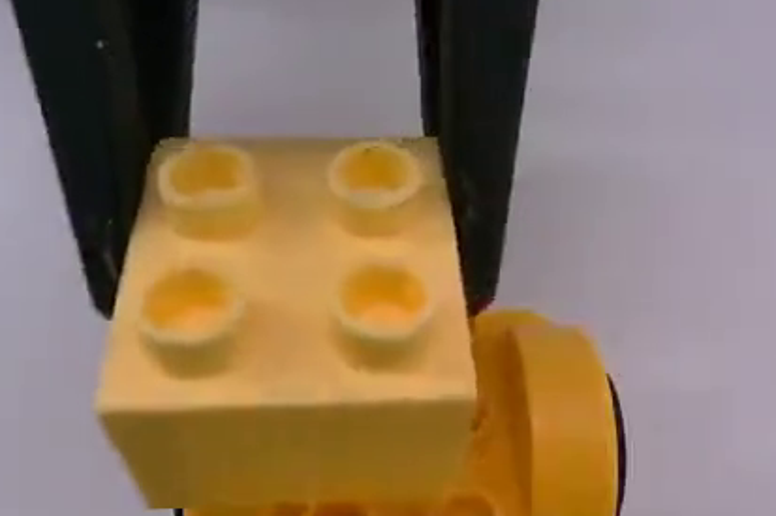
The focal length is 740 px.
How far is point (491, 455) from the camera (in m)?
0.098
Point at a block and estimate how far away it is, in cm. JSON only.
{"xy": [290, 348], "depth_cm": 6.5}
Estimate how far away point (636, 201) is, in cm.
17.4
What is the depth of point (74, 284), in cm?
15.2
